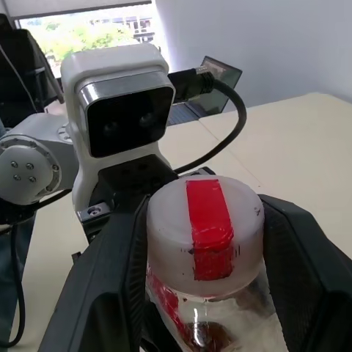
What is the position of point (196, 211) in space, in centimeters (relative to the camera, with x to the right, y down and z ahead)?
(0.6, 1.1, 8.6)

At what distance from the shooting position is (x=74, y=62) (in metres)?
0.112

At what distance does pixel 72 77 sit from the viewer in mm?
112

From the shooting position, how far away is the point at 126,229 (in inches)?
2.88

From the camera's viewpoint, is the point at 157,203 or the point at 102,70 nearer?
the point at 157,203

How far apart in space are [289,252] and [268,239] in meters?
0.013

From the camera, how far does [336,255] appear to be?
0.214 feet

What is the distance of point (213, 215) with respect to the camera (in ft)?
0.276

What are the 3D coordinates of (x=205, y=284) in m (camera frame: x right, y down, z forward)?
(0.009, 0.032, 0.084)

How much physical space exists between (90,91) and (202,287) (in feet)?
0.270

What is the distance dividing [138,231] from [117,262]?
0.013m

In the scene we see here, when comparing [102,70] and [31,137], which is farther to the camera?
[31,137]

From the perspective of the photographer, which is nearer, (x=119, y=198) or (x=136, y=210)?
(x=136, y=210)

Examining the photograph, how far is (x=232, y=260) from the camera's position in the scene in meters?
0.080

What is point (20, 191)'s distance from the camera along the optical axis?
22.7 centimetres

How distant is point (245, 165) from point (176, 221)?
443 millimetres

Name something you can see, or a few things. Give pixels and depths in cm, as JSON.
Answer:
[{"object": "cap", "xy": [206, 221], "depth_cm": 8.2}]

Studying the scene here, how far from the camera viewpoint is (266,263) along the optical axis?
0.088 meters
